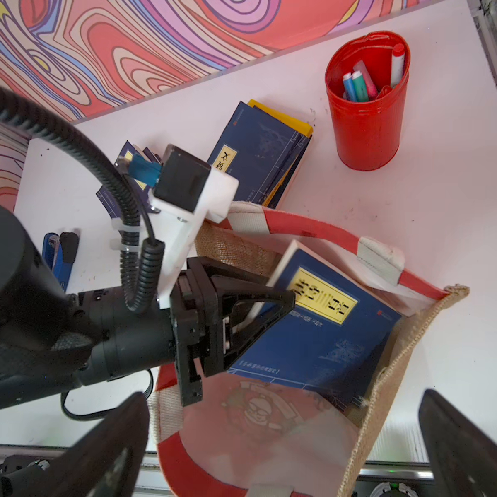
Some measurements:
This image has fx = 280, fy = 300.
Query: Would moving the gripper left take it toward the canvas bag located at [375, 264]? (Y/N)
Result: N.
Query: Image question: is the navy book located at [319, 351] up or down from the canvas bag located at [375, 264]?
Result: Down.
Query: To avoid the navy book, does the gripper go right or left?
Result: Left.
Query: Is the gripper's fingertip position past the navy book after moving 0.074 m forward? (Y/N)
Result: N.
